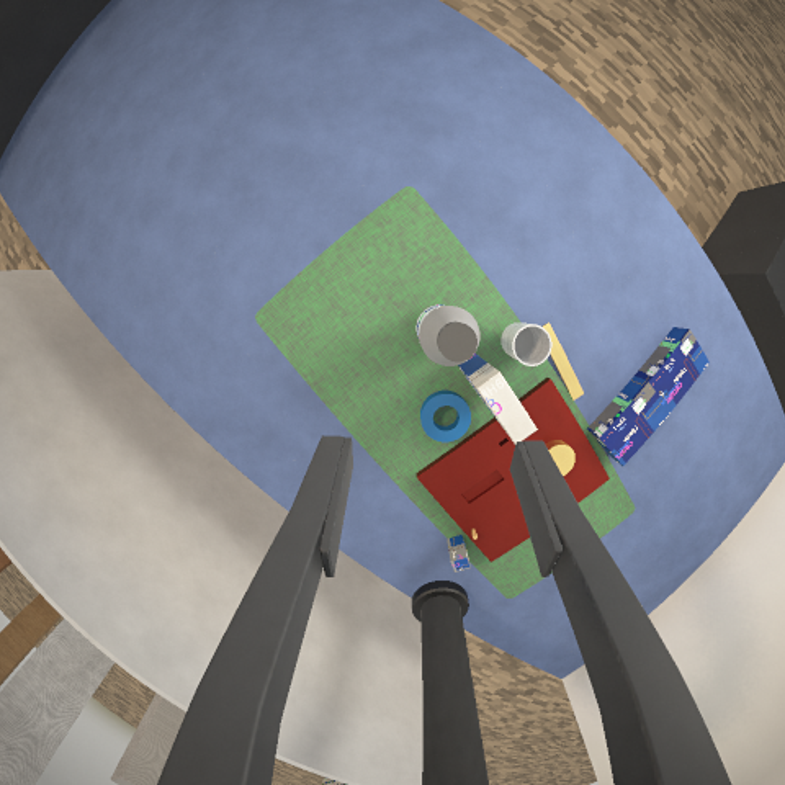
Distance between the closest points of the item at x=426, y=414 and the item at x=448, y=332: 5.0 centimetres
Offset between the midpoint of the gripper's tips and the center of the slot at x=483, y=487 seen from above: 21.1 centimetres
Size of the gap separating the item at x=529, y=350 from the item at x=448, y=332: 4.9 centimetres
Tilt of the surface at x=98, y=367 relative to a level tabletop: 90°
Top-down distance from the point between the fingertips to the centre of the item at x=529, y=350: 12.9 centimetres
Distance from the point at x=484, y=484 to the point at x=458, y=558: 10.4 centimetres
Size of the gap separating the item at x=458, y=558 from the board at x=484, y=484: 0.8 centimetres
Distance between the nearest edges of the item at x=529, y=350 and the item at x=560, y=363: 0.7 centimetres
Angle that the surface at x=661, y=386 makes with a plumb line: 90°
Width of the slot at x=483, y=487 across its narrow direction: 1.9 centimetres
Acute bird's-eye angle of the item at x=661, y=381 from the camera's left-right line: 48°
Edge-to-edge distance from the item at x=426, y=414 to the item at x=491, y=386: 1.8 centimetres
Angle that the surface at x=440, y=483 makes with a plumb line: 90°
